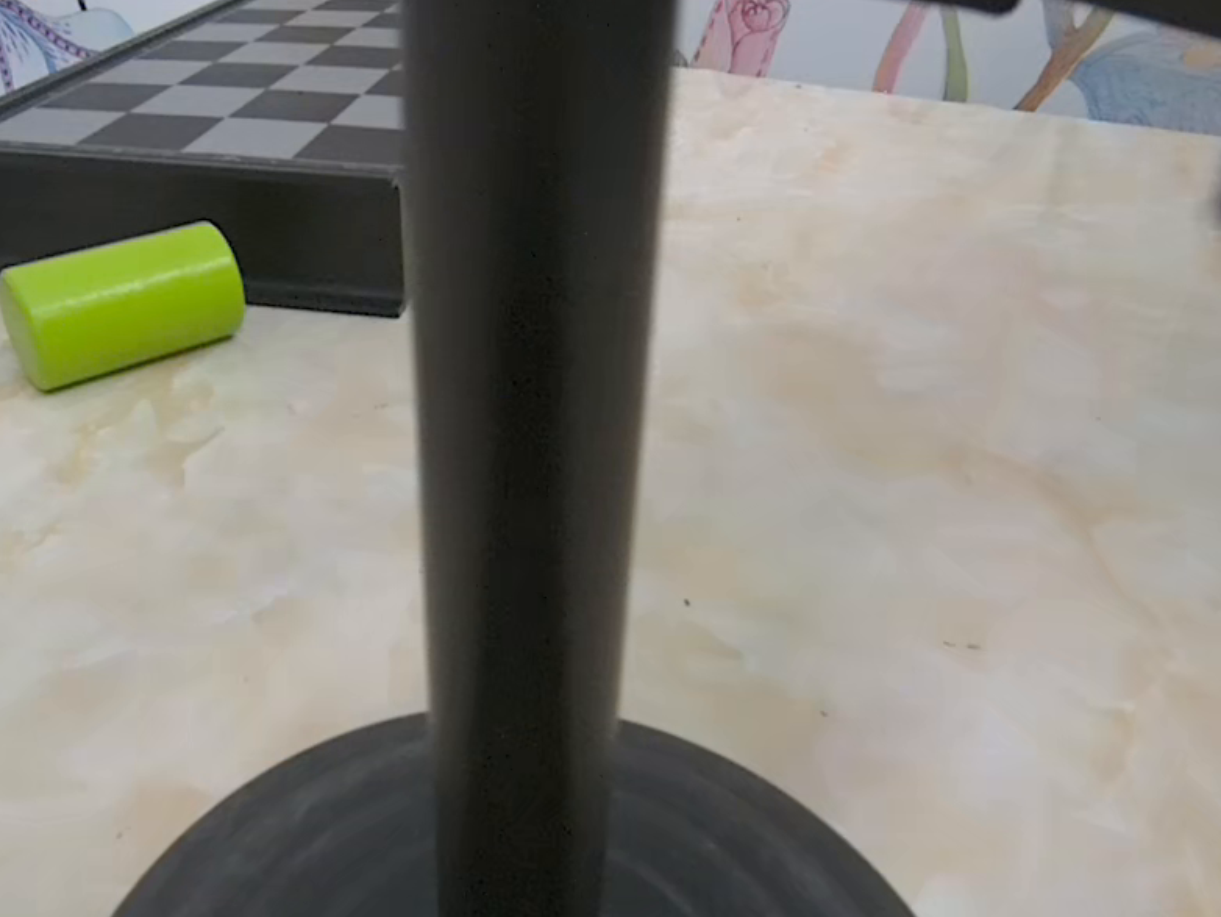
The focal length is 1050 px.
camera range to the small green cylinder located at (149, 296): 27.4 centimeters
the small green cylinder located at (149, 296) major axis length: 6.0 centimeters
